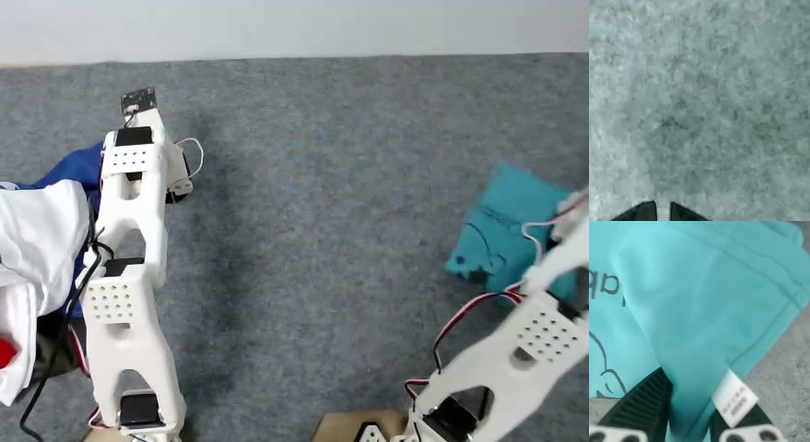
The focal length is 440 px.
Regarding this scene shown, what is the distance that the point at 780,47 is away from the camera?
0.429 feet

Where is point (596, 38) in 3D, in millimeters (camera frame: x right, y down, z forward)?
(-29, -20, 125)

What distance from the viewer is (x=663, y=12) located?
4.95 inches

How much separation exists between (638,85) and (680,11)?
0.95 inches

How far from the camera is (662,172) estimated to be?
0.438 feet

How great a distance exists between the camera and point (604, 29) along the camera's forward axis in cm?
12.5

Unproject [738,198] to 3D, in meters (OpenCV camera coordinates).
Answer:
(0.012, 0.028, 0.137)

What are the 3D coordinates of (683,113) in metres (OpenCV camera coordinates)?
(-0.005, 0.001, 0.131)

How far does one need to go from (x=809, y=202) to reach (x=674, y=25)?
0.225 ft

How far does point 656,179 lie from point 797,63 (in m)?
0.054

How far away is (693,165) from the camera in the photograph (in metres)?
0.134

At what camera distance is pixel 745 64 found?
130mm

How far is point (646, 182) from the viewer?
0.133 m

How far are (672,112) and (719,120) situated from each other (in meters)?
0.014

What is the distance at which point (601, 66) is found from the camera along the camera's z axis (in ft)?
0.415

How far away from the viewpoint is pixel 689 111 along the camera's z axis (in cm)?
13.1

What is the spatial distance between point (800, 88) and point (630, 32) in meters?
0.052
